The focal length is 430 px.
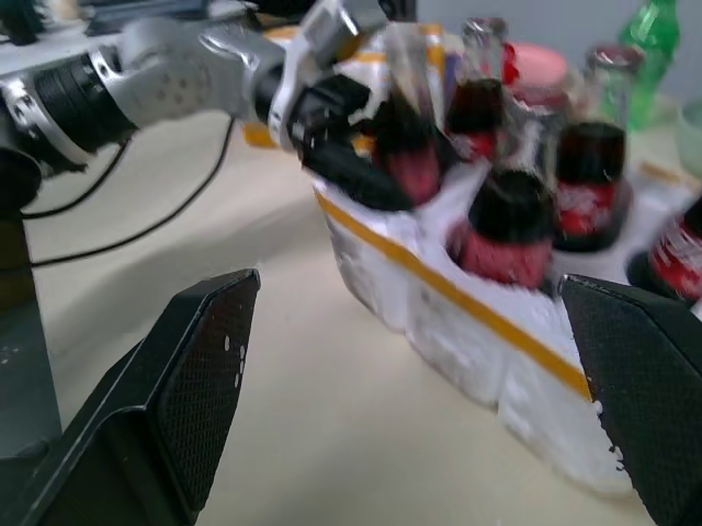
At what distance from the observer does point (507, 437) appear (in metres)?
0.27

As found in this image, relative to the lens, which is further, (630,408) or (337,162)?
(337,162)

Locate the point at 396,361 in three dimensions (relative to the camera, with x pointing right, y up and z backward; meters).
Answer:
(0.036, -0.071, -0.315)

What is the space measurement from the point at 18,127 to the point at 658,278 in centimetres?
39.0

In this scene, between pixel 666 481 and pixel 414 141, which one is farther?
pixel 414 141

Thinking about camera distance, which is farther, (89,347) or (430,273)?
(89,347)

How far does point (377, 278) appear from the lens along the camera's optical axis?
0.29 metres

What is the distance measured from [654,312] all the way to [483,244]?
0.533ft

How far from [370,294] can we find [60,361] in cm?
25.6

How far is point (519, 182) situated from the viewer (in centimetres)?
21.4

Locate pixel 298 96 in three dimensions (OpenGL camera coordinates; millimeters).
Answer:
(-30, 107, -275)

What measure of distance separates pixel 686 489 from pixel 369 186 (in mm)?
227

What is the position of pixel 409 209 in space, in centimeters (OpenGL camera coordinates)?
(4.2, 3.5, -28.6)

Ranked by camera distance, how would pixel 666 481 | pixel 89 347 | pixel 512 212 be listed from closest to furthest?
1. pixel 666 481
2. pixel 512 212
3. pixel 89 347

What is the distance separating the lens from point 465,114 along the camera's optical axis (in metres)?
0.31

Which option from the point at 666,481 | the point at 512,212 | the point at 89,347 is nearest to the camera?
the point at 666,481

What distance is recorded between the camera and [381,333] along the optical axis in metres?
0.33

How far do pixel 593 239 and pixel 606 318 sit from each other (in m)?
0.22

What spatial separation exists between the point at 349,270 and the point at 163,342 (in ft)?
0.85

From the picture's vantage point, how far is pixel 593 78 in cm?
23.2

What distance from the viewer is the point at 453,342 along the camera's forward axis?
260mm

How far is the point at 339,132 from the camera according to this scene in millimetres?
279

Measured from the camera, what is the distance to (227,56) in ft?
0.92
